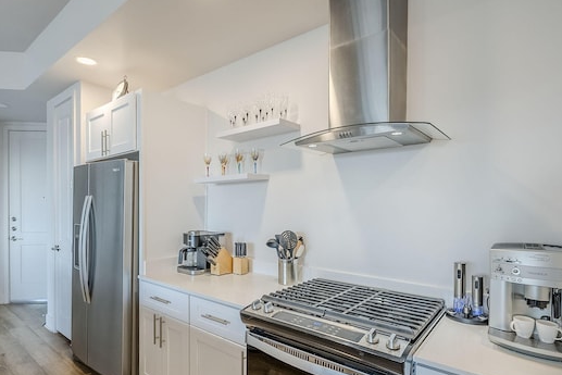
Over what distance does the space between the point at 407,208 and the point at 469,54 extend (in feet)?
2.68

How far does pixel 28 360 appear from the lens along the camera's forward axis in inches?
109

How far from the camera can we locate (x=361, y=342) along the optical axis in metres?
1.17

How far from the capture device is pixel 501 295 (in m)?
1.20

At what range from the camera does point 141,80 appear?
307 centimetres

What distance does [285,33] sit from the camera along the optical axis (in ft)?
7.40

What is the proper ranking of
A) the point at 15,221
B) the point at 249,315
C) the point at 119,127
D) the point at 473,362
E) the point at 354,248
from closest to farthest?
1. the point at 473,362
2. the point at 249,315
3. the point at 354,248
4. the point at 119,127
5. the point at 15,221

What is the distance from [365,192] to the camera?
1936 millimetres

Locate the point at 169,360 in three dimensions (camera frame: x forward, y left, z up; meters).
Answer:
(2.06, 0.74, -1.15)

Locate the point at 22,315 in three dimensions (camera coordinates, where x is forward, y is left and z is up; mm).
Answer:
(3934, 3290, -1632)

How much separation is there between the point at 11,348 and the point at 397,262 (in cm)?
368

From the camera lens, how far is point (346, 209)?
6.59 ft

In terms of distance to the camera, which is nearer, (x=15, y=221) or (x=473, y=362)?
(x=473, y=362)

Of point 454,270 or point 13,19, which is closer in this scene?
point 454,270

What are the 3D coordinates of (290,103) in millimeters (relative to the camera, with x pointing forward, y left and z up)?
(2305, -67, 588)

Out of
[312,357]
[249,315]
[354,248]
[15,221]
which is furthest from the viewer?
[15,221]

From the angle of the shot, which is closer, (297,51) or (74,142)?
(297,51)

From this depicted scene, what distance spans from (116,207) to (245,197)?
0.96 m

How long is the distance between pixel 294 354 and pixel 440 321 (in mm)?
679

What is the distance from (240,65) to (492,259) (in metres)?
2.22

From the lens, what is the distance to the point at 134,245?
2.38 metres

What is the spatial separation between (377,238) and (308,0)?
4.71 ft

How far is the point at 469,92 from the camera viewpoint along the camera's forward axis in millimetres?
1634
